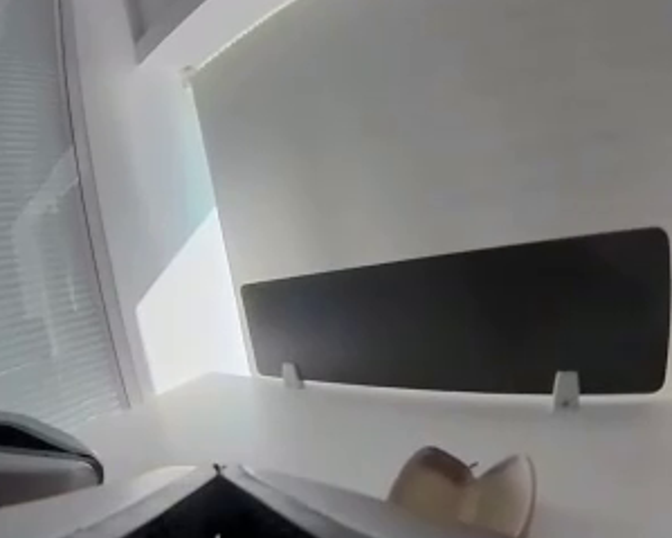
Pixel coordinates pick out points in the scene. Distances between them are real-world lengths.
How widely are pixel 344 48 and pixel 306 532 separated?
92.0 cm

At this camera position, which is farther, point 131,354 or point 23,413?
point 131,354

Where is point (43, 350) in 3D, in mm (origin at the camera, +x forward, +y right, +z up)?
(557, -642, -180)

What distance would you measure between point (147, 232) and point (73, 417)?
531 millimetres

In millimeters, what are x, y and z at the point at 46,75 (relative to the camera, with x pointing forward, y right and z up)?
(620, -716, 550)

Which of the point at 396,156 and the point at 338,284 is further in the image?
the point at 396,156

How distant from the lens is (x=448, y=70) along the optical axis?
2.279 feet

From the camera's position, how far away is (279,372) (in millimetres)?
771

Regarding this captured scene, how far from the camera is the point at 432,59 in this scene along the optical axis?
0.702 m

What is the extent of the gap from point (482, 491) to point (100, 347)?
2.662ft

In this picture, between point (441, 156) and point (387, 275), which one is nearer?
point (387, 275)

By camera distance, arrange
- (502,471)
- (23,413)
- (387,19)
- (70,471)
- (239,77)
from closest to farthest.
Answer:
(70,471), (502,471), (23,413), (387,19), (239,77)

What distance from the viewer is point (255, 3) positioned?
798 millimetres

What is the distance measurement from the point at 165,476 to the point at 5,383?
2.520 ft

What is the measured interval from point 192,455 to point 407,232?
624 millimetres

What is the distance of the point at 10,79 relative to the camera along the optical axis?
537 mm

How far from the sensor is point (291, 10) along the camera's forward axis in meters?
0.811

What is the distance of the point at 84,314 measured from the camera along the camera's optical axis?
0.654 metres

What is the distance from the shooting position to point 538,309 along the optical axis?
0.516 metres

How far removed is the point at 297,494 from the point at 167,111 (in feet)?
3.753

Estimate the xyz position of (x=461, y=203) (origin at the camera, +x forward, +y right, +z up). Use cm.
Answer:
(72.2, 26.1, 13.3)

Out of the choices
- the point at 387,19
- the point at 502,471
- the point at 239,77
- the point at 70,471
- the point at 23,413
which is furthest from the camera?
the point at 239,77

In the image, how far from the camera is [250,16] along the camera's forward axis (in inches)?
33.31
